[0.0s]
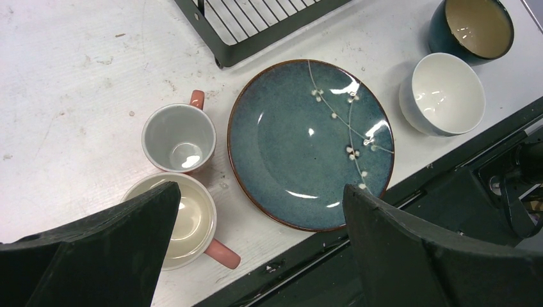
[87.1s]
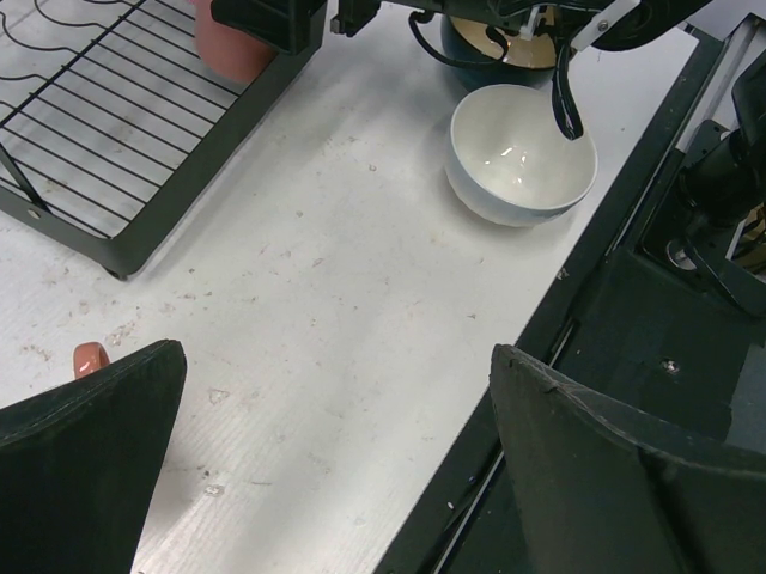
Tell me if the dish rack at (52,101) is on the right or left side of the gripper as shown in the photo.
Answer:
left
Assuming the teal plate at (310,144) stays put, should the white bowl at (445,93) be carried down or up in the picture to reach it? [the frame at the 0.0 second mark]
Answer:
down
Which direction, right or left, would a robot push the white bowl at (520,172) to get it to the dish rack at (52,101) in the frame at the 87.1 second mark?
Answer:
left
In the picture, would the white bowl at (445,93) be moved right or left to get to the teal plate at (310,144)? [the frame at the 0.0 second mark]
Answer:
left
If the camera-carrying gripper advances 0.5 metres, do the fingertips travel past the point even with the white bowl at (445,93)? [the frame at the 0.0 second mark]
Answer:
yep
